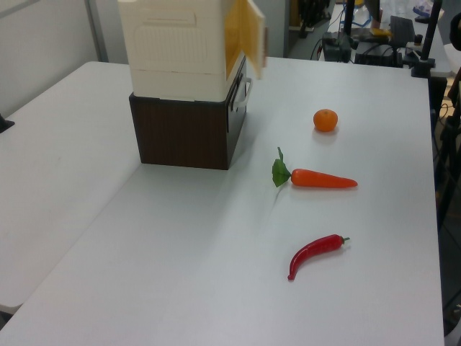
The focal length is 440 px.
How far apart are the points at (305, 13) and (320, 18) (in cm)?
6.1
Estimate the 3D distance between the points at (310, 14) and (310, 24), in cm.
2.5
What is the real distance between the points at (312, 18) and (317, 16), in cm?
1.6
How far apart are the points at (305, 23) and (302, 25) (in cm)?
0.8
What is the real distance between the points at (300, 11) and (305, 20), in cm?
3.5
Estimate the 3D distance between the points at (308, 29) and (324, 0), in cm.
9.6
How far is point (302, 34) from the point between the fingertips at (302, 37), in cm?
1.6
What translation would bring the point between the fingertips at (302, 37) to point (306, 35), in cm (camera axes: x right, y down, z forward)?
0.8, 0.0, -1.4
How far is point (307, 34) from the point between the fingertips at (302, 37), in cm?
1.8
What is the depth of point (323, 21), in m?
1.164
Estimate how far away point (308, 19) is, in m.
1.188
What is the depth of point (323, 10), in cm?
114.6
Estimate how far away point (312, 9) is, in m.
1.164
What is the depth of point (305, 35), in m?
1.219
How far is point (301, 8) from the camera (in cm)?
120.6
